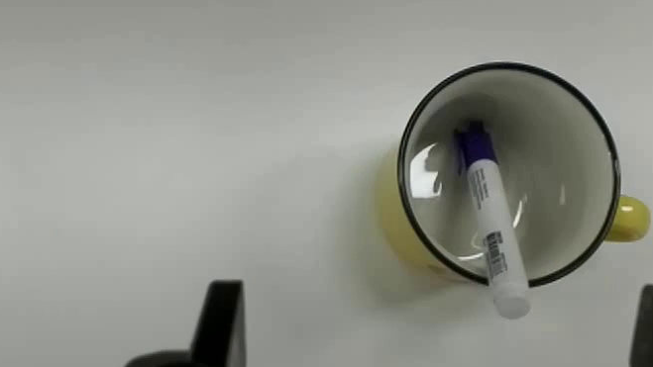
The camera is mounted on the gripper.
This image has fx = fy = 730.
Query: Determine the distance from the spot at pixel (140, 216) to the spot at pixel (380, 4). (in cm) A rough figure will do. Answer in a sentence.
Result: distance from the spot at pixel (140, 216) to the spot at pixel (380, 4) is roughly 17 cm
Query: Which is closer: the spot at pixel (267, 11), the spot at pixel (607, 227)? Answer in a sentence.
Result: Out of the spot at pixel (267, 11) and the spot at pixel (607, 227), closest to the camera is the spot at pixel (607, 227).
Query: How far back from the lens is the spot at pixel (92, 366) in cm? A rough figure will do. Answer in a sentence.
Result: The estimated depth of the spot at pixel (92, 366) from the camera is 36 cm.
Query: From this vantage point, how far off is the spot at pixel (380, 4) in cm? A rough figure will do. Answer in a sentence.
Result: Relative to the camera, the spot at pixel (380, 4) sits at a depth of 41 cm.
Query: What's the depth of the spot at pixel (140, 216) in this frame in cm? A rough figure will do. Answer in a sentence.
Result: Along the camera's viewing axis, the spot at pixel (140, 216) is 38 cm out.
Query: How far off is the spot at pixel (477, 333) from the spot at pixel (267, 11) in cm? A rough figure will do. Answer in a sentence.
Result: The real-world distance between the spot at pixel (267, 11) and the spot at pixel (477, 333) is approximately 21 cm.
Query: Check whether the distance from the camera to the spot at pixel (477, 333) exceeds 85 cm. Yes or no?
Result: No.
Query: What's the distance to the spot at pixel (229, 338) from the camera position in cm? A rough figure will do. Answer in a sentence.
Result: The camera sees the spot at pixel (229, 338) at a depth of 13 cm.
